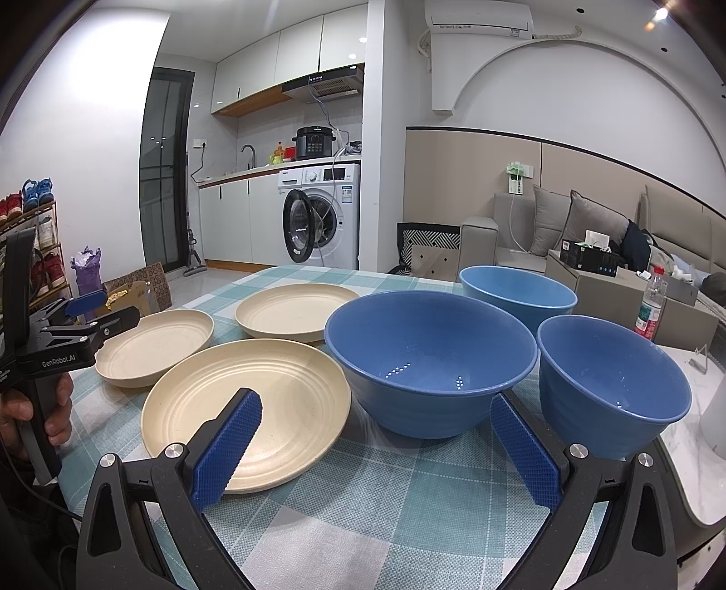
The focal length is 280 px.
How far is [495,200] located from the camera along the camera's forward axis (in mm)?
1690

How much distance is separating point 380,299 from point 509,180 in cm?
192.5

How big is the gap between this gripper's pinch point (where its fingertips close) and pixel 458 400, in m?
0.047

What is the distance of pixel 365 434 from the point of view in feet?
0.713

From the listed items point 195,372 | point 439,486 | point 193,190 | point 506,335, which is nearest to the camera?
point 439,486

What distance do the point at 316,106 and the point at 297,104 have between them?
228 mm

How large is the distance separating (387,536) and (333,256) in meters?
1.779

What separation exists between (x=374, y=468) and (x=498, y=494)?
0.096m

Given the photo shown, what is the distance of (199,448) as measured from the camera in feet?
0.207

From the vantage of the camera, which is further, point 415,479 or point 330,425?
point 330,425

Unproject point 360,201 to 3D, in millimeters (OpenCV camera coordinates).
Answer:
(-92, -704, 1638)

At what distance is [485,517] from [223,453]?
0.168 metres

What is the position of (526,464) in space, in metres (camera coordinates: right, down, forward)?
(0.050, 0.049, 0.072)

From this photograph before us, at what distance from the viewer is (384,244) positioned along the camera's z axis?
1.833 metres

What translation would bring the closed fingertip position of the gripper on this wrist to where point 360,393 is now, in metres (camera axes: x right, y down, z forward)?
(-0.011, 0.015, 0.049)

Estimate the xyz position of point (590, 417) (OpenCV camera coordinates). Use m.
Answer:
(0.139, 0.067, 0.131)

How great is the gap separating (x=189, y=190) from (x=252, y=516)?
2.946 metres

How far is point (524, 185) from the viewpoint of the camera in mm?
1643

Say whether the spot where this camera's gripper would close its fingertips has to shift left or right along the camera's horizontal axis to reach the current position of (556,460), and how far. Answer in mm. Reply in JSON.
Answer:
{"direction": "right", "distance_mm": 51}

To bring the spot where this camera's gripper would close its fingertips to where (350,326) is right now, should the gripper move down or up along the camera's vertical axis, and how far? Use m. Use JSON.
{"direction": "up", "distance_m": 0.026}

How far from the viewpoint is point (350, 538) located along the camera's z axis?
5.13 inches

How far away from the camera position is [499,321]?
0.244m

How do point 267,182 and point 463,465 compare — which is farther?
point 267,182

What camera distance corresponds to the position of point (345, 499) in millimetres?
158

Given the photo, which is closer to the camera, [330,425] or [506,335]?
[330,425]

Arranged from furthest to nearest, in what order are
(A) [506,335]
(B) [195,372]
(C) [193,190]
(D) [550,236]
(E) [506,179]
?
(C) [193,190]
(E) [506,179]
(D) [550,236]
(B) [195,372]
(A) [506,335]

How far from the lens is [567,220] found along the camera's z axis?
1222mm
